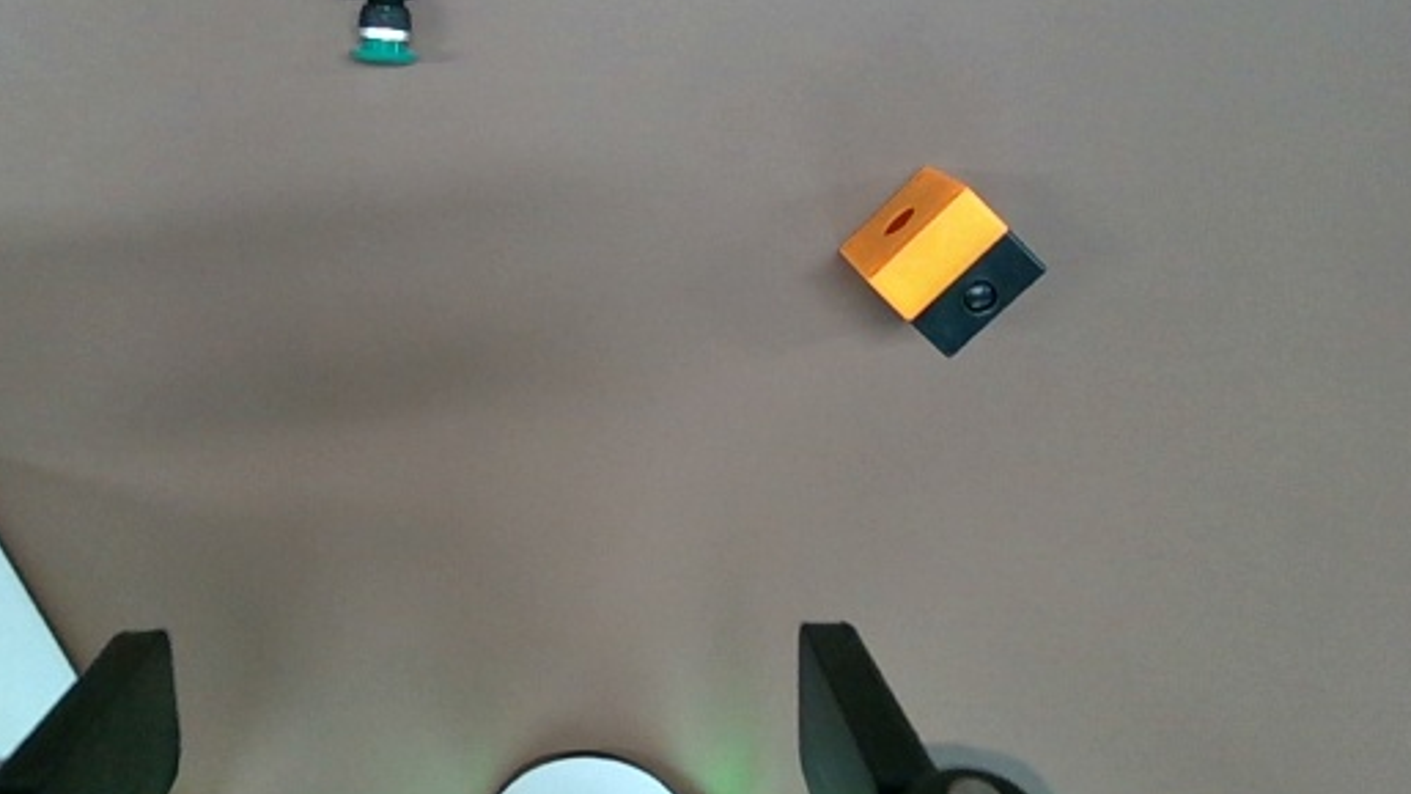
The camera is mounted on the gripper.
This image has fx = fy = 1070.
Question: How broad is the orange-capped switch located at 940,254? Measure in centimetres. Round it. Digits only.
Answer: 9

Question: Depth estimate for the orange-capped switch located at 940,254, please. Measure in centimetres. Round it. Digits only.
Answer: 57

